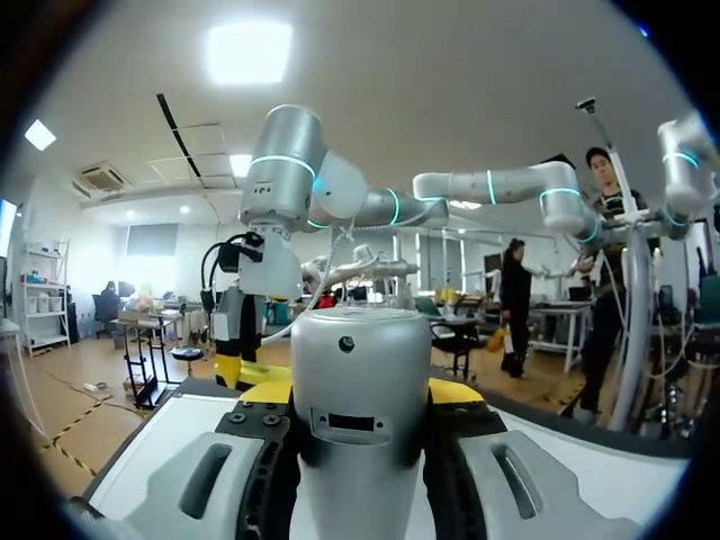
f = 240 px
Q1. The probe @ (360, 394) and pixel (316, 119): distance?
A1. approx 36.1 cm

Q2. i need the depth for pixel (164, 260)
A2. 347.5 cm.

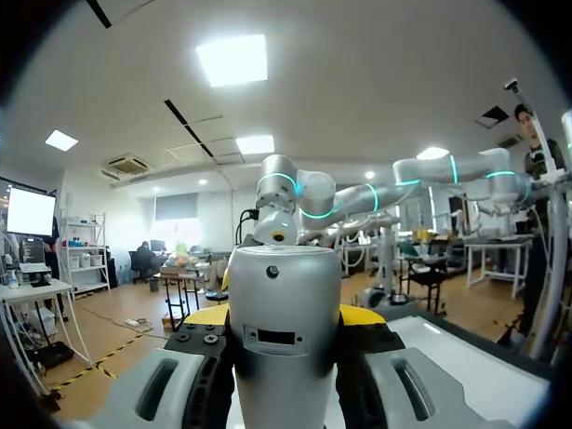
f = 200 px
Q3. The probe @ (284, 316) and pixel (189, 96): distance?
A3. approx 240.7 cm

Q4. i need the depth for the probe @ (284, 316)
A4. 6.8 cm.

